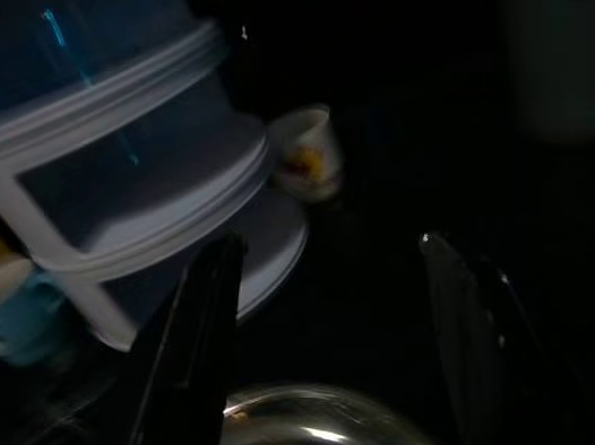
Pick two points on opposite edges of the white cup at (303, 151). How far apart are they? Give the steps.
Actual span ≈ 10.6 cm
Edges: (292, 112), (318, 201)
Apparent span = √((318 − 292)² + (201 − 112)²) = 93 px
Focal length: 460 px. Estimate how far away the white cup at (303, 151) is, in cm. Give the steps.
Distance = focal length × actual span ÷ apparent span = 460 × 10.6 ÷ 93 = 52.4 cm
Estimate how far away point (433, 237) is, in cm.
10.5
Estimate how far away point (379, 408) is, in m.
0.217
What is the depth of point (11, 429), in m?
0.409
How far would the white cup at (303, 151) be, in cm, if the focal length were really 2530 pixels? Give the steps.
Distance = focal length × actual span ÷ apparent span = 2530 × 10.6 ÷ 93 = 288.4 cm
